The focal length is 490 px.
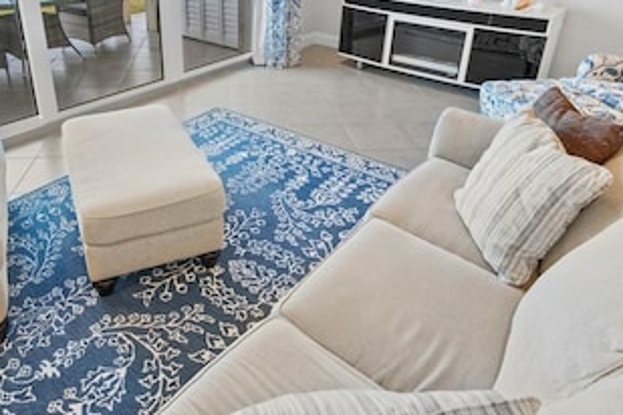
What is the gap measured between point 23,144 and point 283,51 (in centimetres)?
246

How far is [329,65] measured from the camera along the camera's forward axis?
15.3ft

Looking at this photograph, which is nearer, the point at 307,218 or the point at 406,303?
the point at 406,303

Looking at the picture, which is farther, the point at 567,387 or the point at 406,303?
the point at 406,303

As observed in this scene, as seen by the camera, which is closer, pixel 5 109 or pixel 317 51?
pixel 5 109

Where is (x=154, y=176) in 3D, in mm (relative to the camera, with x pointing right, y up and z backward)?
(-643, 134, -1891)

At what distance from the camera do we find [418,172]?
2104 millimetres

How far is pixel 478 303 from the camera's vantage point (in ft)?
5.00

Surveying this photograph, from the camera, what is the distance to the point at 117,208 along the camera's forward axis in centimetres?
175

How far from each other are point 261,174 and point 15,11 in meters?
1.89

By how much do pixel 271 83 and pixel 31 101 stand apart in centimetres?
196

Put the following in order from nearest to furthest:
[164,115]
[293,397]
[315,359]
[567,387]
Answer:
[293,397]
[567,387]
[315,359]
[164,115]

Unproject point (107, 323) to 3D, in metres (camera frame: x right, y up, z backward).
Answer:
(-0.80, -0.43, -1.88)

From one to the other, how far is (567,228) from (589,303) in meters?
0.48

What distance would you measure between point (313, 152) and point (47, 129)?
6.10ft

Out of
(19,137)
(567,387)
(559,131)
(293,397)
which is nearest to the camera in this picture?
(293,397)

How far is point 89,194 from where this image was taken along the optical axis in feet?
5.88

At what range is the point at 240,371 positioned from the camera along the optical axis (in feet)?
4.07

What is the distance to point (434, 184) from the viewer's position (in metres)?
2.01

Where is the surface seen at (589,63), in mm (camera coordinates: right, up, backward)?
(1792, 984, -3344)

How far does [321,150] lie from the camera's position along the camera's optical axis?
3.16 m

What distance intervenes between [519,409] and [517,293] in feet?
2.55

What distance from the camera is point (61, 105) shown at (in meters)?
3.27
